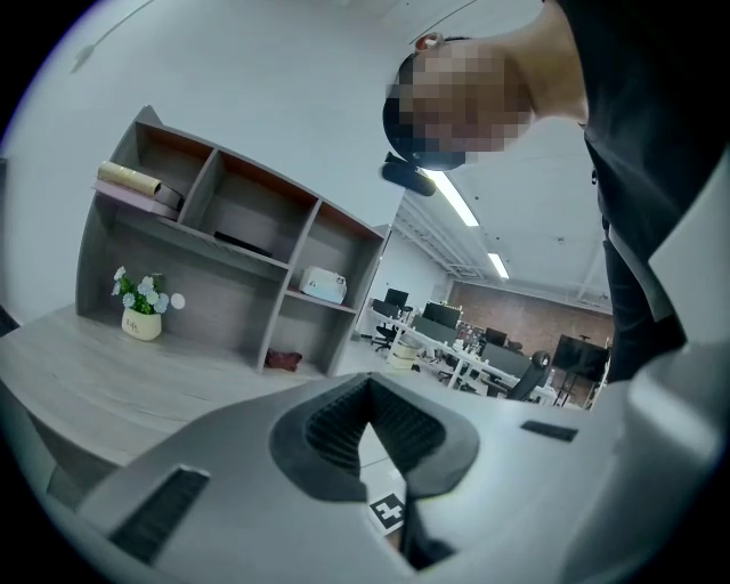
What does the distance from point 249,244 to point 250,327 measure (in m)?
0.273

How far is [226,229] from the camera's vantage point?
389 mm

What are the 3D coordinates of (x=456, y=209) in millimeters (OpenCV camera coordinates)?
(1062, -996, 1769)

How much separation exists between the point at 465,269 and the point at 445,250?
0.957 meters

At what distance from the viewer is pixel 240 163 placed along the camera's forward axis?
0.309 m

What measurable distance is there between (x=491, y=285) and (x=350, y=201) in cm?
486.0

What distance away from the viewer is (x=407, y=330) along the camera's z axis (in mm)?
2527

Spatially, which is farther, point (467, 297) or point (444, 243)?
point (467, 297)

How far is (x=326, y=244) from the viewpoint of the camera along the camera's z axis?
22.05 inches

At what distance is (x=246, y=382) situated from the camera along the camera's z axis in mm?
371

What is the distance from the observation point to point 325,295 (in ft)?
1.673

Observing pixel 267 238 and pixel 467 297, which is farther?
pixel 467 297

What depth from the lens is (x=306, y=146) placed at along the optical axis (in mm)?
441

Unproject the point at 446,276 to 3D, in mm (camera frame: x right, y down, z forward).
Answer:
(2276, -491, 4618)

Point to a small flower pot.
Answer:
(143, 309)

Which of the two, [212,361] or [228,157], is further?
[212,361]

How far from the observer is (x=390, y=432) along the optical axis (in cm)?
8.1

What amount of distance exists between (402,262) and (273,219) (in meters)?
3.492
